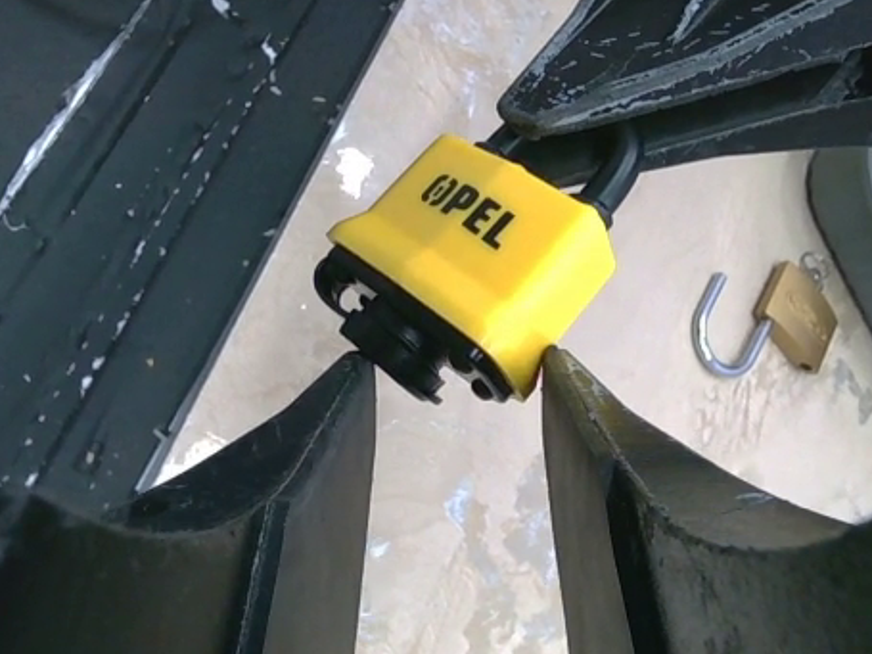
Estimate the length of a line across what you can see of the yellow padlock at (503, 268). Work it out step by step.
True span ≈ 5.6 cm
Edge pixels: (319, 268), (614, 268)
Span in pixels = 614 - 319 = 295 px
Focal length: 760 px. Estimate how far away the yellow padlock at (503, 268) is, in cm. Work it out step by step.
Depth = focal length × true span / span in pixels = 760 × 5.6 / 295 = 14.4 cm
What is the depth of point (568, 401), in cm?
11.3
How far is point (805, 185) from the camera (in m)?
0.575
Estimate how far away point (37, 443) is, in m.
0.286
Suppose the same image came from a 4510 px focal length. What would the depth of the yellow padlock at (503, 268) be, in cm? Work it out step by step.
Depth = focal length × true span / span in pixels = 4510 × 5.6 / 295 = 85.6 cm
